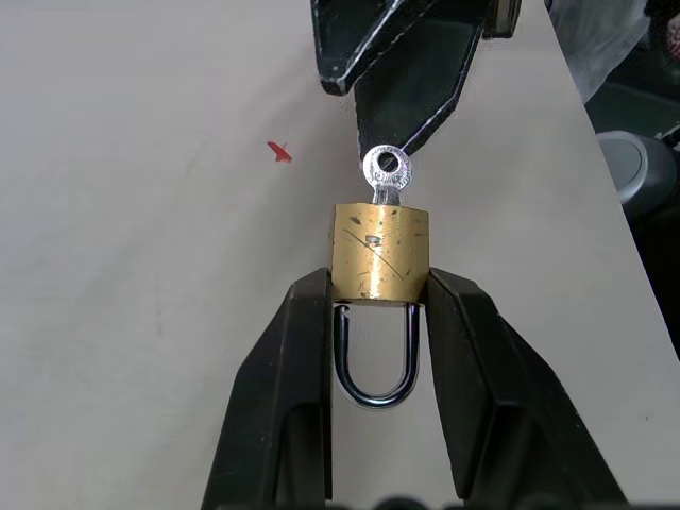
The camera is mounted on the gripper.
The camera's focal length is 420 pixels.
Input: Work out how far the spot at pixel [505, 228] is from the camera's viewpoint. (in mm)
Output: 194 mm
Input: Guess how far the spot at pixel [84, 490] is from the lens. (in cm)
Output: 13.2 cm
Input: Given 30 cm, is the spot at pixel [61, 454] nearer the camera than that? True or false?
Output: True
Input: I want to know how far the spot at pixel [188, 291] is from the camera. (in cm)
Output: 16.6 cm
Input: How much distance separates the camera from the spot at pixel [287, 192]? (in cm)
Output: 18.9 cm
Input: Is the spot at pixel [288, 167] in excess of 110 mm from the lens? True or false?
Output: True
